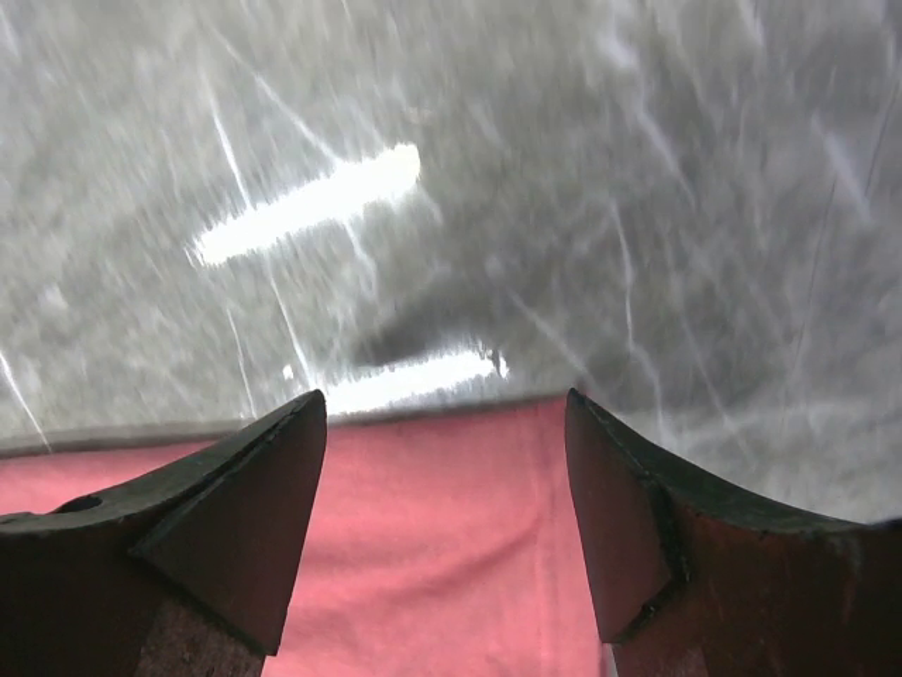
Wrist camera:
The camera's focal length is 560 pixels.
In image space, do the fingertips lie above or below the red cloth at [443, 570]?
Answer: above
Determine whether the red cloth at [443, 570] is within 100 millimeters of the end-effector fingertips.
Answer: yes
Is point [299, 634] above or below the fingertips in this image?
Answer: below
